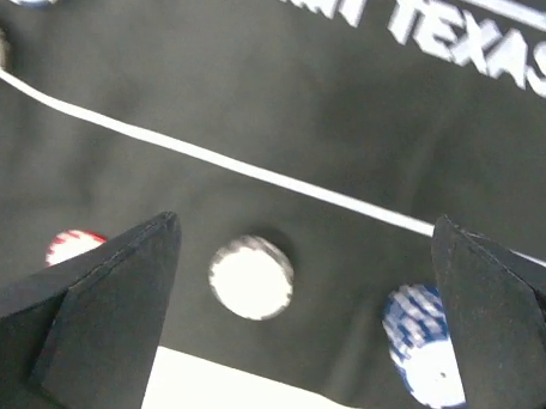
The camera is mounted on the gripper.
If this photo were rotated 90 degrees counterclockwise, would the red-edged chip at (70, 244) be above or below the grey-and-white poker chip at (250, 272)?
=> Below.
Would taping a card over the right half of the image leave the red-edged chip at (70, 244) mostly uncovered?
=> Yes.
